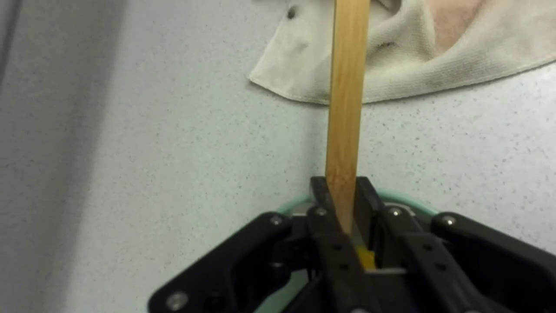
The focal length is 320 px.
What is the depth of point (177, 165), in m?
0.362
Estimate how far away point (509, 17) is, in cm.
23.1
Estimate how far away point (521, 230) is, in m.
0.219
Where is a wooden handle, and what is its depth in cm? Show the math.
Position in the image: (339, 121)
Endpoints: (329, 115), (360, 116)
Size in pixels = sqrt((360 - 329)^2 + (116 - 115)^2) = 31 px
Physical size: about 1.5 cm
Depth = focal length * physical size / size in pixels = 320 * 1.5 / 31 = 15.5 cm
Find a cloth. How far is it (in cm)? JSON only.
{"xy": [446, 44], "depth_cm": 25.6}
